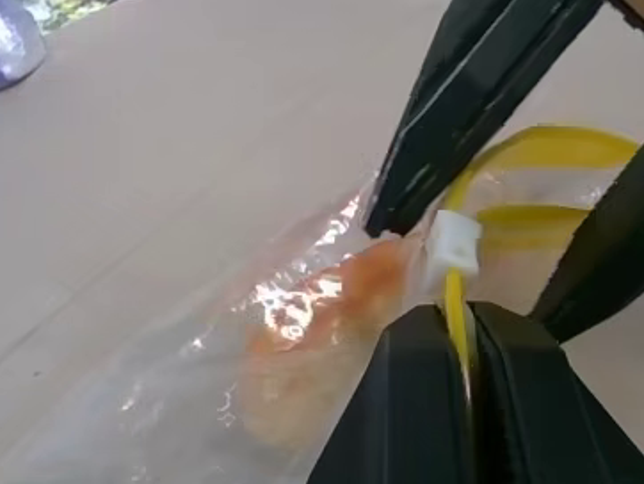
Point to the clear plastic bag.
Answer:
[157, 463]

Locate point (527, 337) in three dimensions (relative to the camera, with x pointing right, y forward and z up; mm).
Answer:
(24, 79, -11)

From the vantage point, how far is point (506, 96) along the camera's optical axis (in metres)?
0.117

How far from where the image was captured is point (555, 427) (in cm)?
6.5

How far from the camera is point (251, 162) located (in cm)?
34.6

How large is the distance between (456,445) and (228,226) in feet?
0.801

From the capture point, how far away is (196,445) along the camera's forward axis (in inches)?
7.78

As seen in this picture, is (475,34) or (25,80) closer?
(475,34)

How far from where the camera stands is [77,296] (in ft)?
0.925

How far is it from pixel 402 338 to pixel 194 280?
20.1 centimetres

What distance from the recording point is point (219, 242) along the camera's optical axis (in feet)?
0.958

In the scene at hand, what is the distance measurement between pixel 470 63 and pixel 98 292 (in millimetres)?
206

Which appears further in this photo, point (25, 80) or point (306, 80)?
point (25, 80)

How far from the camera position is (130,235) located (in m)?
0.312

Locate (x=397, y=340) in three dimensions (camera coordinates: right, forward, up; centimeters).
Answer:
(0.9, 8.0, -1.1)

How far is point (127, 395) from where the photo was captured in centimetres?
22.5

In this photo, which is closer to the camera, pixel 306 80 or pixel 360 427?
pixel 360 427

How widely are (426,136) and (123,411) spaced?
146 mm
